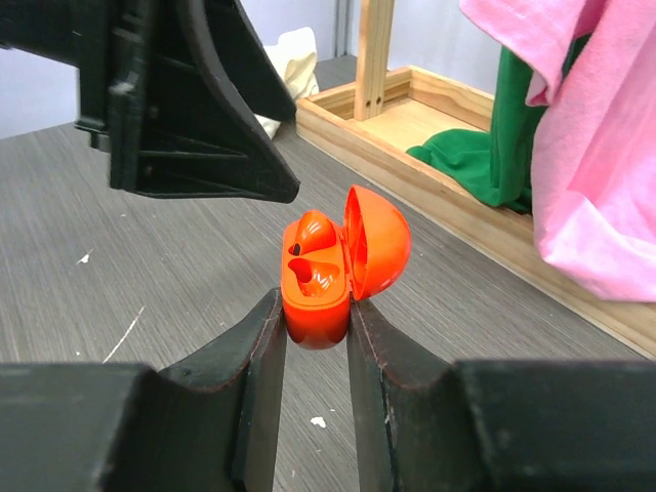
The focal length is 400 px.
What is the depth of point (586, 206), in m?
0.304
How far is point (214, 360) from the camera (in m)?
0.083
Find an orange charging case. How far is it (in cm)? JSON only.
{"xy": [333, 260], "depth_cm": 12.7}
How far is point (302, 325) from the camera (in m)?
0.116
